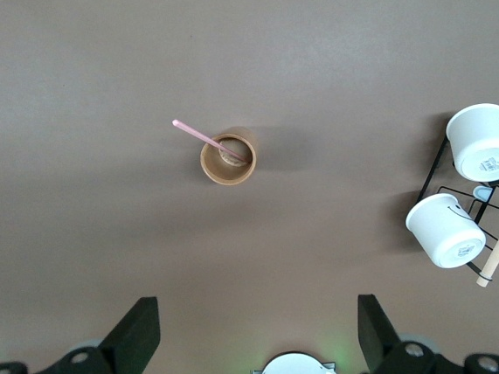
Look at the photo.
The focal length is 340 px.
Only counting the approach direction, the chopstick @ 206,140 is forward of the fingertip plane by 32.5 cm.
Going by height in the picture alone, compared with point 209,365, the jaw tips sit higher.
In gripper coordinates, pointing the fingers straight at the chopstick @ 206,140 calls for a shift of 9.2 cm to the left and 7.3 cm up.
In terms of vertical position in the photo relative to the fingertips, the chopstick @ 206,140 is further up.
